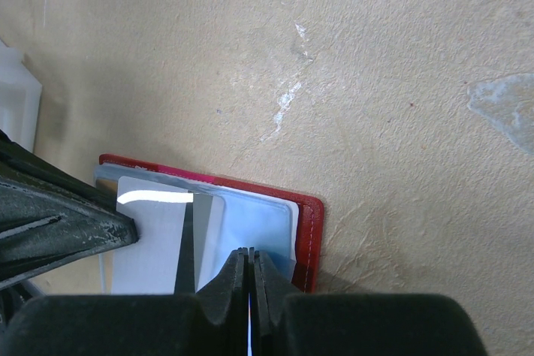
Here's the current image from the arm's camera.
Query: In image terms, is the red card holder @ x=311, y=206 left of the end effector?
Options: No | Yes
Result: No
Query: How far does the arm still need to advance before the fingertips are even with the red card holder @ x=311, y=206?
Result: 12 millimetres
